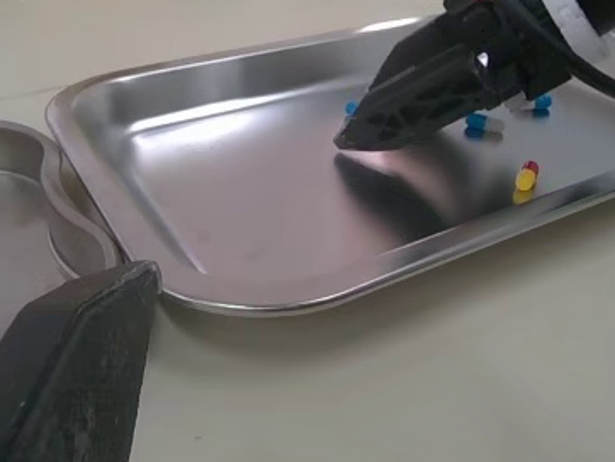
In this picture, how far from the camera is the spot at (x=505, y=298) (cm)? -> 21.9 centimeters
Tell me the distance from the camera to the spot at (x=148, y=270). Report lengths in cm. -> 10.2 centimeters
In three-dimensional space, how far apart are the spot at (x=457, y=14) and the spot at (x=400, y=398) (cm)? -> 15.5 centimeters
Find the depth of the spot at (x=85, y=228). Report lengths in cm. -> 21.9 centimeters
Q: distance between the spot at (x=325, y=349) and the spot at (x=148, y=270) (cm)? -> 10.7 centimeters
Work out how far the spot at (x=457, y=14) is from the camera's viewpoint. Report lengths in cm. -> 25.9 centimeters
